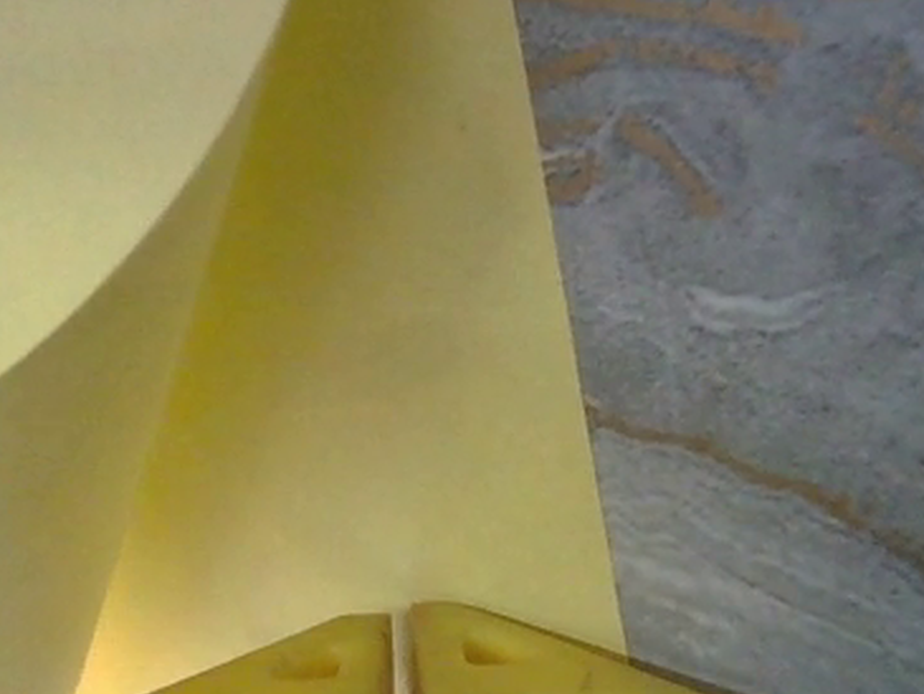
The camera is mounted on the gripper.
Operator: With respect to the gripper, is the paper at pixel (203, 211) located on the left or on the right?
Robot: left
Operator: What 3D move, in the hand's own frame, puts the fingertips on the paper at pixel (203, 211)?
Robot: left 1.8 cm, up 4.0 cm, forward 1.3 cm
